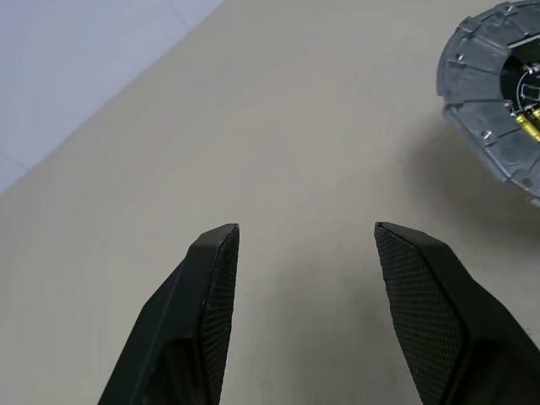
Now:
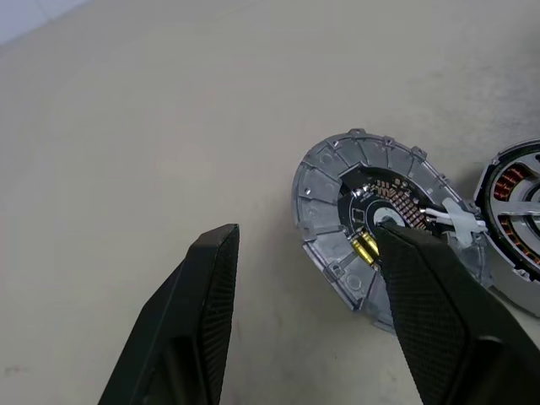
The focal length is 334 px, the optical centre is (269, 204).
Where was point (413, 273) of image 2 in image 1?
on the gripper
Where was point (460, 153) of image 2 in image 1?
out of view
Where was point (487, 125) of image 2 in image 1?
out of view
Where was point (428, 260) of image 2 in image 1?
on the gripper
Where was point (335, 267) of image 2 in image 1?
moved
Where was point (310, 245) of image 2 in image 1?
moved
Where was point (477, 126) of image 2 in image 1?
out of view
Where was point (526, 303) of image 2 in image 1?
out of view
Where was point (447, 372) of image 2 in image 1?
on the gripper
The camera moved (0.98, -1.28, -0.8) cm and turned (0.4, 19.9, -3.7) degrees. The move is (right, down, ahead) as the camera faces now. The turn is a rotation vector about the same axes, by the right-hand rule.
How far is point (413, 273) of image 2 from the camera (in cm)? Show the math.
Match in image 1: it moves with the camera, so can't triangulate
Depth by eye ≈ 7.8 cm
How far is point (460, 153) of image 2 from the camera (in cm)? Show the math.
Match in image 1: out of view, so can't triangulate
Depth by eye ≈ 21.2 cm
